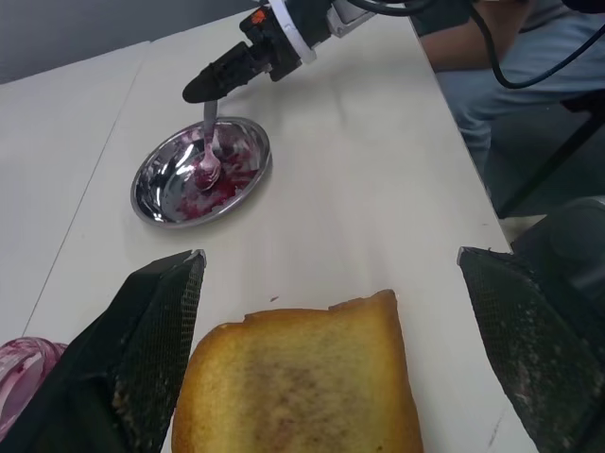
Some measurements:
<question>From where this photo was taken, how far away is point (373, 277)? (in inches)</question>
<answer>10.0 in</answer>
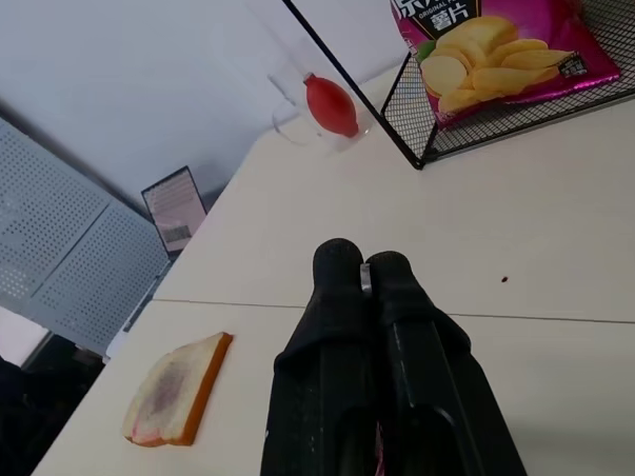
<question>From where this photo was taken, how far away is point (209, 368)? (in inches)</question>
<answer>15.1 in</answer>
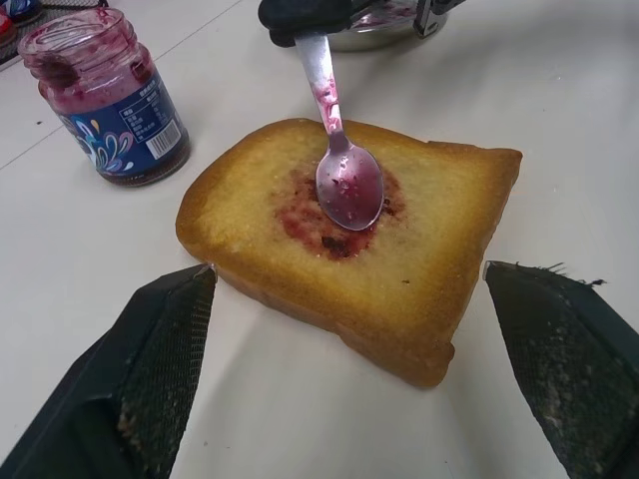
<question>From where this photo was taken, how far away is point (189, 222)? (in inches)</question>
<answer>7.0 in</answer>
